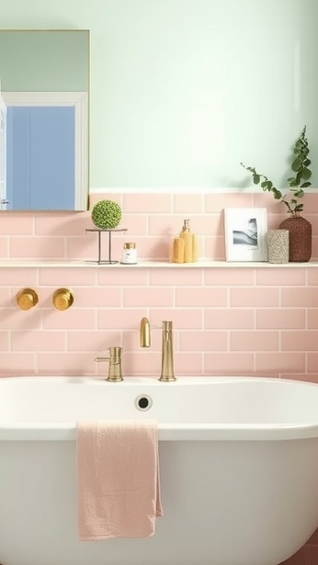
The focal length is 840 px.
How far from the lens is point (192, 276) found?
3332 mm

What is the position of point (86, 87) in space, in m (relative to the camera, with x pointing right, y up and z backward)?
(-0.29, 0.78, -3.32)

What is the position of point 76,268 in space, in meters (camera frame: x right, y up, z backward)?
(-0.32, 0.05, -3.31)

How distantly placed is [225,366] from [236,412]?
0.20m

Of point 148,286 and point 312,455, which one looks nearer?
point 312,455

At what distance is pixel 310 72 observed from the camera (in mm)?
3381

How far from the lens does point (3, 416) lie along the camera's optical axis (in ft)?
10.6

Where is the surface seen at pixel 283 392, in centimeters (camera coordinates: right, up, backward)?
(47, -41, -323)

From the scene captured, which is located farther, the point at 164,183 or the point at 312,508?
the point at 164,183

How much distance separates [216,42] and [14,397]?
162 cm

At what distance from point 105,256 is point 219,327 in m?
0.53

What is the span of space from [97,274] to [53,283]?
0.58ft

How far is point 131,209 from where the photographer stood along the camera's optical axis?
340cm

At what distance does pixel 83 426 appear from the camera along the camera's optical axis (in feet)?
8.34

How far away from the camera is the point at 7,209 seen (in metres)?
3.35

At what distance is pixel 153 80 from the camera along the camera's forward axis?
11.0ft

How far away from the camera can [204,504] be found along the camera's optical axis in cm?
264

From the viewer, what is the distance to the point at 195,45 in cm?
336

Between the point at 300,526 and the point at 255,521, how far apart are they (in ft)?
0.58

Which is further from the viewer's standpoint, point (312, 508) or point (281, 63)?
point (281, 63)

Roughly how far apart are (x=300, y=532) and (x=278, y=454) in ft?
1.08
